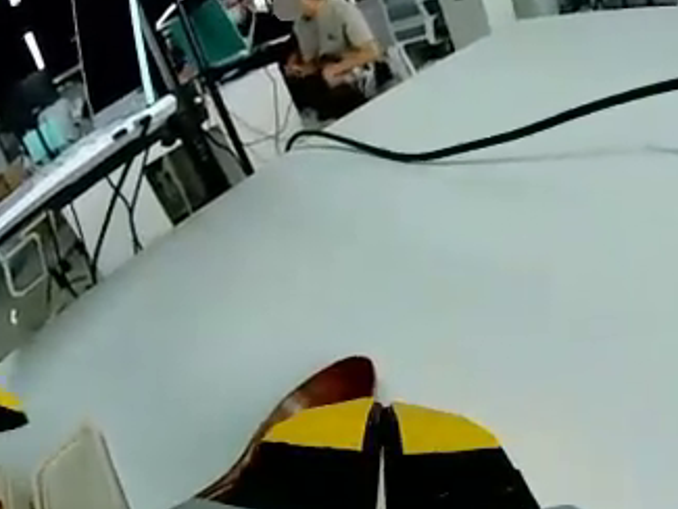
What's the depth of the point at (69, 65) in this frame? 445.2cm
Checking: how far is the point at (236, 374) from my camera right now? 21.5cm
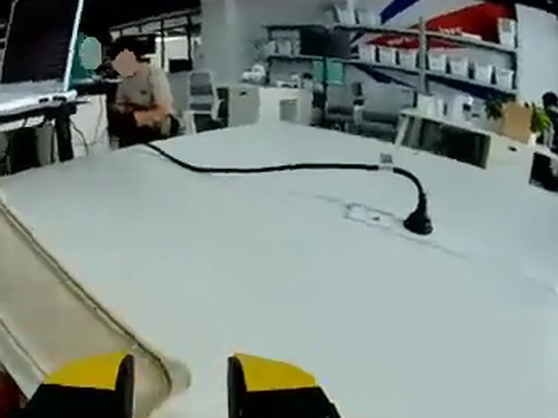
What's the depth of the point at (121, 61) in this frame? 193.6cm
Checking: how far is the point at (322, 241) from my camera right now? 33.1cm
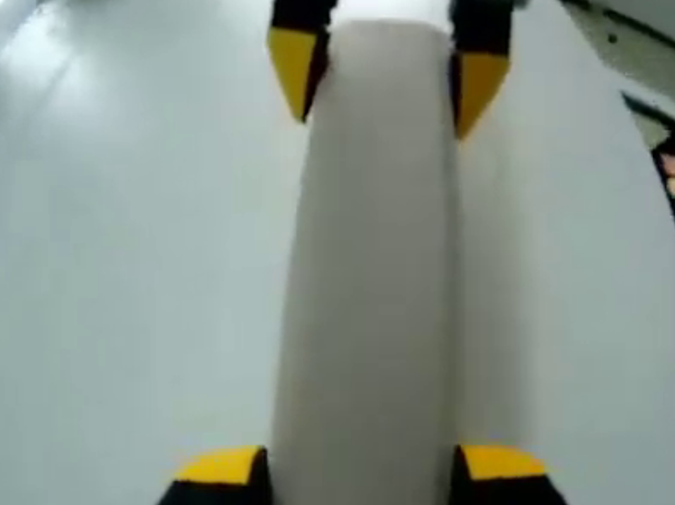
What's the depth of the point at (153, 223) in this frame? 17.9cm
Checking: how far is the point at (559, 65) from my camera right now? 20.4cm
